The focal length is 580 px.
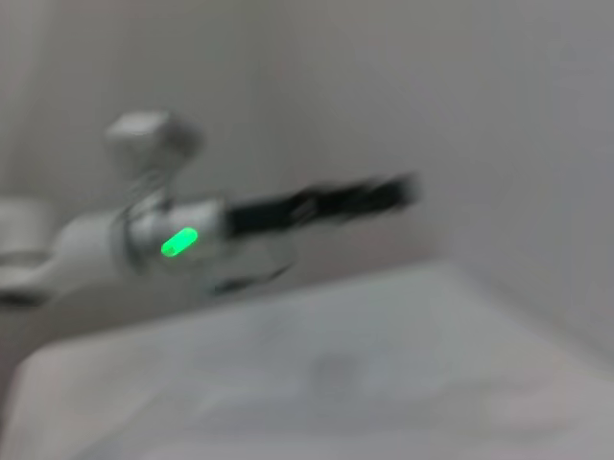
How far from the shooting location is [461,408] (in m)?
0.513

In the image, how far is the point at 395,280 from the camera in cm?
77.8

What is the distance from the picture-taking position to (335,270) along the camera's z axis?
1.085 m

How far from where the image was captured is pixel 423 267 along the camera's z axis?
80.9 centimetres

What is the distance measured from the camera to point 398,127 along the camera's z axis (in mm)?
813

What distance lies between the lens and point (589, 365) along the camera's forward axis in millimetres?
550

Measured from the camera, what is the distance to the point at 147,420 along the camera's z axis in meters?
0.554

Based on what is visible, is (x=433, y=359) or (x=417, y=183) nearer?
(x=433, y=359)

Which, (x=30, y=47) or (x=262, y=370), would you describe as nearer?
(x=262, y=370)

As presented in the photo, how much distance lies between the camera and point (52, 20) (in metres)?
0.876

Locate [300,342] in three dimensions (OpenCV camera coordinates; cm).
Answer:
(-1.4, 12.5, 65.3)

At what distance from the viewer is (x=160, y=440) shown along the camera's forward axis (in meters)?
0.523

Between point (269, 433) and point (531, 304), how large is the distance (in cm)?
33.4

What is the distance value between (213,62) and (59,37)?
23.1cm

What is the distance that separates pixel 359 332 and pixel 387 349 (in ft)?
0.162

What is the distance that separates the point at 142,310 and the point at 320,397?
21.33 inches

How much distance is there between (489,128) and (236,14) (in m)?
0.483

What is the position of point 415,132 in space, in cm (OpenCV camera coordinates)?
(13.7, -13.2, 77.8)

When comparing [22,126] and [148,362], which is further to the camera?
[22,126]

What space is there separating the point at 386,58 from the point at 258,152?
30.6 centimetres

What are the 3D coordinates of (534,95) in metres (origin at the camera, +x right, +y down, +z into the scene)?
(0.210, -0.129, 0.556)
